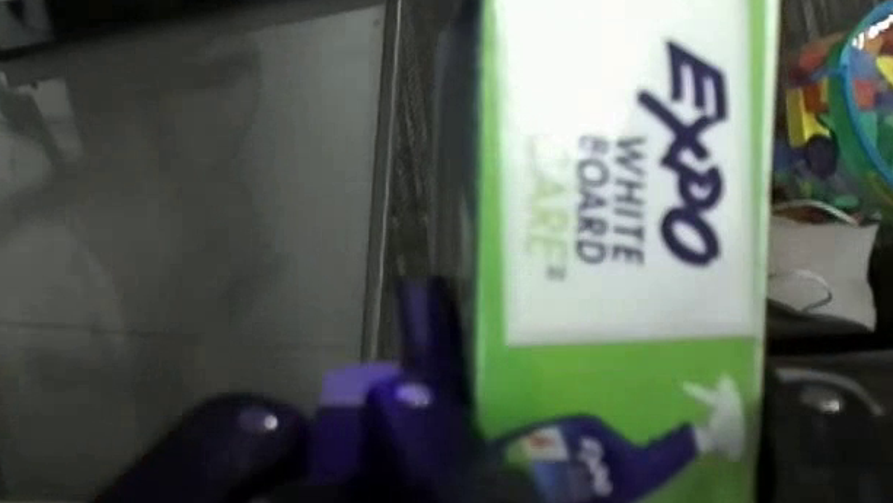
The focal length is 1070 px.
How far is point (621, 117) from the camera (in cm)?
12.9
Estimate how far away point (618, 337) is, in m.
0.131
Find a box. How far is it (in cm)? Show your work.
Pixel: (605, 231)
Opposite edges: (463, 264), (764, 278)
Size in pixels = sqrt((764 - 463)**2 + (278 - 264)**2) = 301 px
Real size ~ 3.7 cm
Depth = focal length * real size / size in pixels = 1070 * 3.7 / 301 = 13.2 cm
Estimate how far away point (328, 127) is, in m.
1.491
